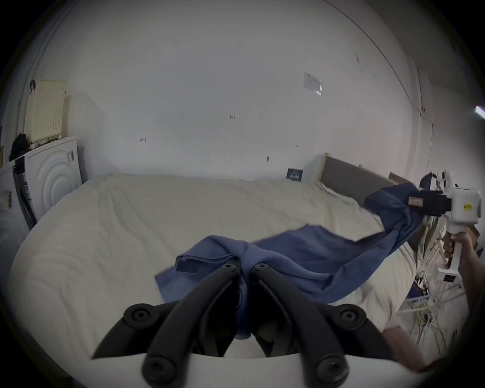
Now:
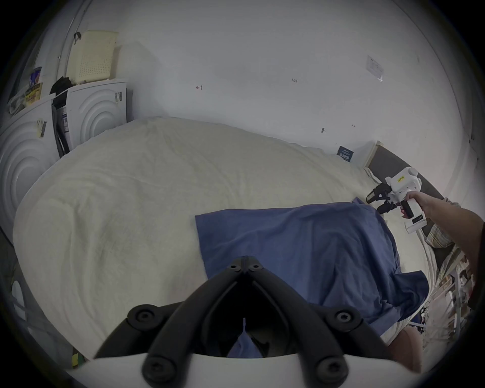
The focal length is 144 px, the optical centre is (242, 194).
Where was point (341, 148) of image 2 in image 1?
[289, 170]
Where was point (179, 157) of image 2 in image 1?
[129, 231]
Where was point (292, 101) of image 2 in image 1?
[232, 138]
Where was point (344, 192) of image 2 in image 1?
[291, 225]
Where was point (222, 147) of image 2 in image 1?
[167, 209]
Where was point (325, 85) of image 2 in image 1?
[263, 114]
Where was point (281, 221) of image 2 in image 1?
hidden
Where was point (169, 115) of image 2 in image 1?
[119, 171]
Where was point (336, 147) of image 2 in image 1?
[284, 171]
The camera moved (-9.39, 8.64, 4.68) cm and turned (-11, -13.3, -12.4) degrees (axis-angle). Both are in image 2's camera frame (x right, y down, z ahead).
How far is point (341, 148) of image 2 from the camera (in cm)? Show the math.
Match in image 1: (289, 170)
Lens distortion: too large to triangulate
Depth by eye: about 101.8 cm
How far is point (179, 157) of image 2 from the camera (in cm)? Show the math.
Match in image 1: (129, 231)
Lens distortion: too large to triangulate
Depth by eye: about 41.4 cm
